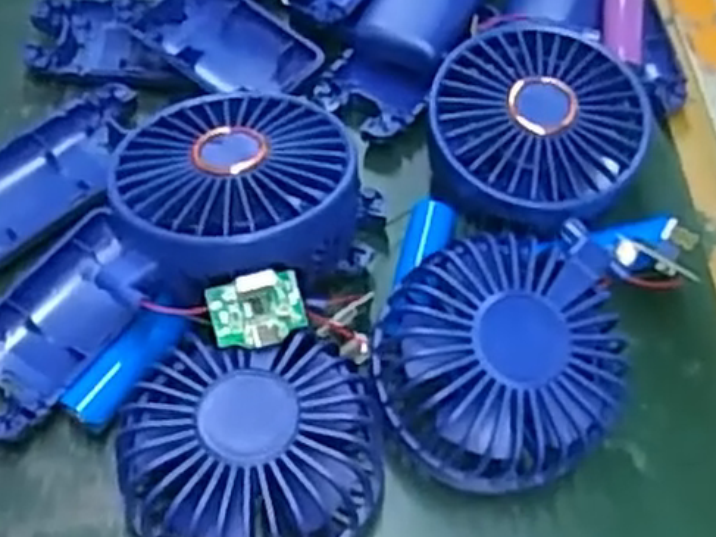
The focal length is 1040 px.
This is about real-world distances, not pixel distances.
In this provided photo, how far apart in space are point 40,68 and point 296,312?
19.1cm

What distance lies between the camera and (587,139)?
40.7cm

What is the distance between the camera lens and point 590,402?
0.34m

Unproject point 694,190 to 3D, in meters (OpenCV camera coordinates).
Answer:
(0.146, -0.034, 0.442)

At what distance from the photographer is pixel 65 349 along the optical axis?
39.1 cm

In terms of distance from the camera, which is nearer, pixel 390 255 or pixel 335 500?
pixel 335 500

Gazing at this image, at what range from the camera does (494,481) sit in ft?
1.15

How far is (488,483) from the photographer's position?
35.1 centimetres

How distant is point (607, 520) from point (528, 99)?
16.5 cm

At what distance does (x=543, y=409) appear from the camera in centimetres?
33.6

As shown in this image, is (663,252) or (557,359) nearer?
(557,359)

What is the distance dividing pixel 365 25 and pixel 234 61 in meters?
0.06

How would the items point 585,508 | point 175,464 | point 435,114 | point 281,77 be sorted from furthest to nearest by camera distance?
point 281,77 → point 435,114 → point 585,508 → point 175,464

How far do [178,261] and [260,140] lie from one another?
0.06 meters

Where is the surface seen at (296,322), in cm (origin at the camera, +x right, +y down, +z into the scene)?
(-2.1, 1.8, 35.0)

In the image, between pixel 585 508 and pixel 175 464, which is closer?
pixel 175 464

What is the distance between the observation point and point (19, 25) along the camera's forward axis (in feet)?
1.56

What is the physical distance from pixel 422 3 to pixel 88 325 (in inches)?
7.95

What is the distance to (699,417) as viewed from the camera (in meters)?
0.38

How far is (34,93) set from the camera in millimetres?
463

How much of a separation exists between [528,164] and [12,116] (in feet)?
0.74

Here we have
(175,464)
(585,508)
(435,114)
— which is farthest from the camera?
(435,114)

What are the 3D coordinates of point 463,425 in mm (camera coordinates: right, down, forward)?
(35, 51, 337)
